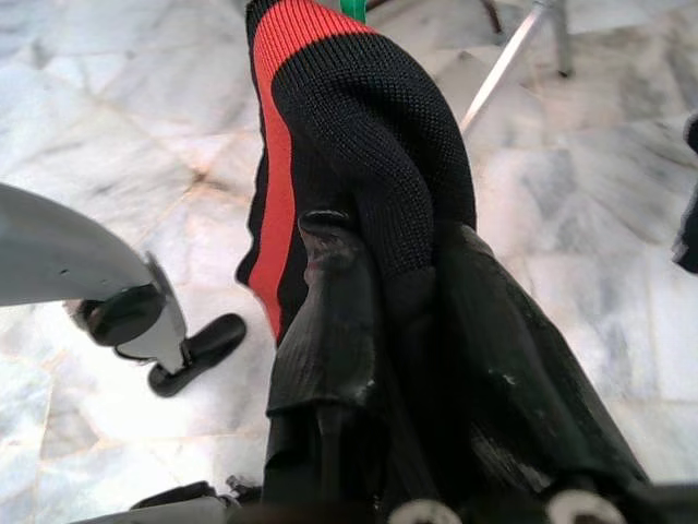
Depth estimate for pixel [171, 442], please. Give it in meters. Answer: About 0.773 meters.
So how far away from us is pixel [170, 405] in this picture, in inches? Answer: I'd say 31.5 inches.
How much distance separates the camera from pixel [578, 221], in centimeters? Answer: That's 90.0 centimeters.
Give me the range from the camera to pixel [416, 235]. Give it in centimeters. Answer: Around 7.5 centimeters.
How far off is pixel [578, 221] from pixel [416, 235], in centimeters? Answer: They're about 94.6 centimeters apart.
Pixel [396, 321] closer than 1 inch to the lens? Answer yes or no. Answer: No
